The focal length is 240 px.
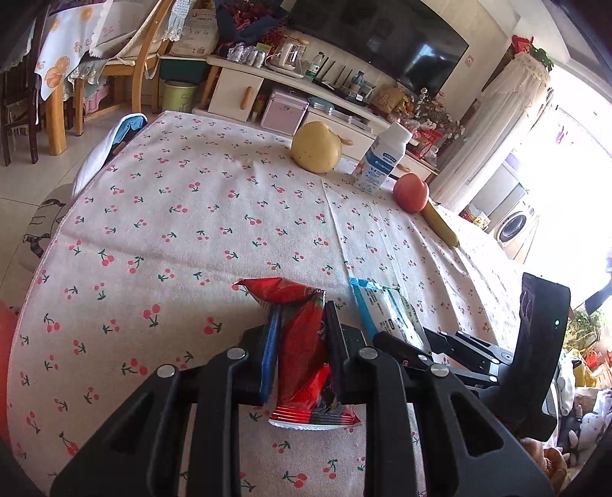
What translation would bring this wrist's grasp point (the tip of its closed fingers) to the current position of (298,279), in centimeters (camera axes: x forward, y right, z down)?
(8.5, -0.3, -0.8)

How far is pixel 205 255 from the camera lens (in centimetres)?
18.8

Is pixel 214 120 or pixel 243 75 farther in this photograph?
pixel 243 75

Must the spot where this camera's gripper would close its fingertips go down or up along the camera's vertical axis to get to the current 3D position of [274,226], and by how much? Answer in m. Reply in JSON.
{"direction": "up", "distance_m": 0.060}

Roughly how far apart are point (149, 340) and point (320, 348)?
116mm

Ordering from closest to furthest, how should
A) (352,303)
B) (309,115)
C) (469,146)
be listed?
(352,303) < (309,115) < (469,146)

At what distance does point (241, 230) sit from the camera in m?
0.226

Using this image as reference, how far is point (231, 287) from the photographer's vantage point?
0.182 metres

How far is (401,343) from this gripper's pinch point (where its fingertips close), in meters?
0.092

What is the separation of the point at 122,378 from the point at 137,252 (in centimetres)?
10.2

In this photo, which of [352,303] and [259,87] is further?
[259,87]

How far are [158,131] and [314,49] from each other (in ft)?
4.552

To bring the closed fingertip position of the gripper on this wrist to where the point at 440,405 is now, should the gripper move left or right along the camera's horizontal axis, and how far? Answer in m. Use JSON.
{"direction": "right", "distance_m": 0.040}

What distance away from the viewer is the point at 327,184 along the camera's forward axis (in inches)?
14.06

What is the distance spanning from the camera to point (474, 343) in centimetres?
16.6

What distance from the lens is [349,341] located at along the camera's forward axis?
0.087 meters

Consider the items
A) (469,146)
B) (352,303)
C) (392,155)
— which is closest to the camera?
(352,303)

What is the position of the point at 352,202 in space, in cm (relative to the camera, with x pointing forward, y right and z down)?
(35.3, 7.7, -7.3)

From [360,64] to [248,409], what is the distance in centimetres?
179.4

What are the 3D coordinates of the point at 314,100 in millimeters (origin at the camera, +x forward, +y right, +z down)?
(1191, 70, -889)

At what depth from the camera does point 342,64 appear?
1.205 meters

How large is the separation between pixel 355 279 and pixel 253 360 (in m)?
0.162

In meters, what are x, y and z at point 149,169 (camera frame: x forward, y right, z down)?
(0.221, -0.180, -0.095)

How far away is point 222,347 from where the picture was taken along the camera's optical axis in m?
0.148

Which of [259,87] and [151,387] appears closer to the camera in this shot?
[151,387]

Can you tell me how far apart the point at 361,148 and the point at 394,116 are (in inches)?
13.64

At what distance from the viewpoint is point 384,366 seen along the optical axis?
6.7 cm
